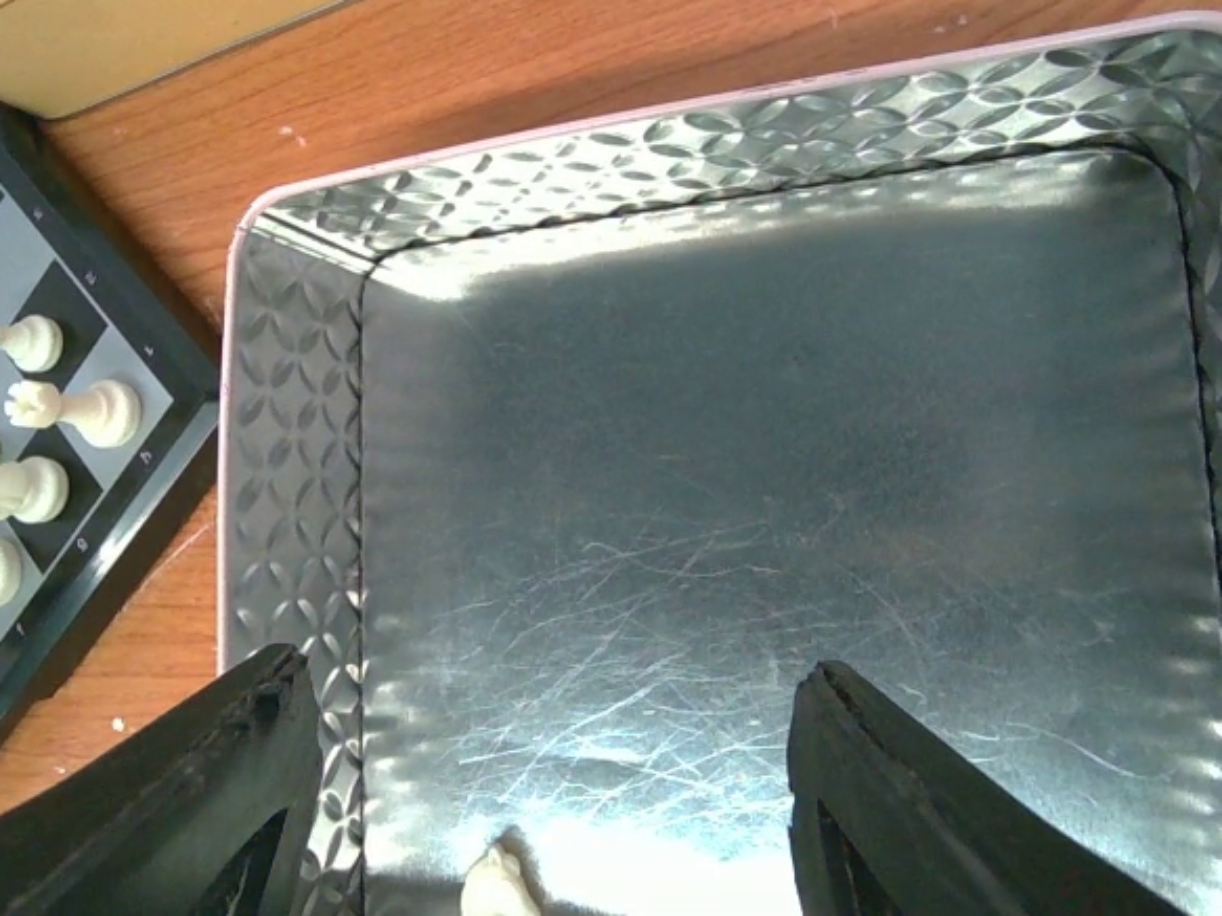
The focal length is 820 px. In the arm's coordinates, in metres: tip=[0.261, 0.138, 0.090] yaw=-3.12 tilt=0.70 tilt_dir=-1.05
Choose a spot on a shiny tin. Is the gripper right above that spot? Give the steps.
Shiny tin: at (290, 434)
Spot straight below the gripper: (708, 607)
Offset right in the picture ≈ -0.082 m
Offset up in the picture ≈ 0.037 m
Picture right, in the arm's axes = (cos(yaw), sin(yaw)) = (cos(-3.12), sin(-3.12)) = (-1.000, -0.022)
Picture up, in the arm's axes = (-sin(yaw), cos(yaw)) = (0.022, -1.000)
Move = offset right × picture right + offset up × picture up = -0.082 × (-1.000, -0.022) + 0.037 × (0.022, -1.000) = (0.083, -0.035) m
Target = tip + move = (0.261, 0.138) + (0.083, -0.035) = (0.344, 0.103) m
Distance to move = √(0.083² + (-0.035)²) = 0.090 m
Lined up (within 0.02 m)? 0.090 ≥ 0.02, so no
